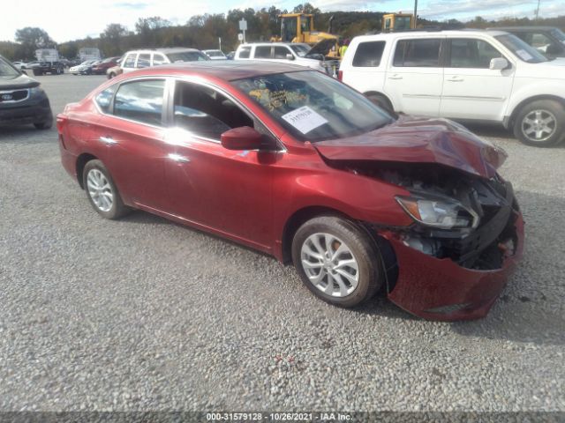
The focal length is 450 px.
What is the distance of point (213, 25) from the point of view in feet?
224

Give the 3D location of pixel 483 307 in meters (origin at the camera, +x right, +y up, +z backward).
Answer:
(1.24, -0.59, -2.77)

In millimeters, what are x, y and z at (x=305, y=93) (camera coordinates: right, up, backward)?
(194, 977, -3719)

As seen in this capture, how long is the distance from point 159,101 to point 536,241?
3.51 meters

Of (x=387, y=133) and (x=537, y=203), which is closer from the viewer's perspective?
(x=387, y=133)

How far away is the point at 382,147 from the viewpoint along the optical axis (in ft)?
9.34

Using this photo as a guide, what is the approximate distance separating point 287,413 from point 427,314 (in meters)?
1.07

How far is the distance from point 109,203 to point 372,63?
5806 mm

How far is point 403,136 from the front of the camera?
10.3ft

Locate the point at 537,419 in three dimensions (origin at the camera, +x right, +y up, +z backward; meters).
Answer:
(1.24, -1.01, -2.18)

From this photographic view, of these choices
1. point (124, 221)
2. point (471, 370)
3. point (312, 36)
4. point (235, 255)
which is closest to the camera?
point (471, 370)

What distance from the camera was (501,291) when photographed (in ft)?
9.48

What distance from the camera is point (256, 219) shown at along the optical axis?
3.38 meters

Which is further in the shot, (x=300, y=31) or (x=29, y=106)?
(x=300, y=31)

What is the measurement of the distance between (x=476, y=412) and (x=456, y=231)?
1004 millimetres

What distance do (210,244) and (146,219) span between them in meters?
1.03

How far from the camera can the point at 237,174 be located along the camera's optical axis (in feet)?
11.0

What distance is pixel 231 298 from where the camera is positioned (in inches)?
130

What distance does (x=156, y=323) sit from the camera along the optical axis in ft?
9.93

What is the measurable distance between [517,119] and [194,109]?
5.71 metres

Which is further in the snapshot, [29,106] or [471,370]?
[29,106]

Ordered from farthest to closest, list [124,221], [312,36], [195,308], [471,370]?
[312,36], [124,221], [195,308], [471,370]

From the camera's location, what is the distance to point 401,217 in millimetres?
2668
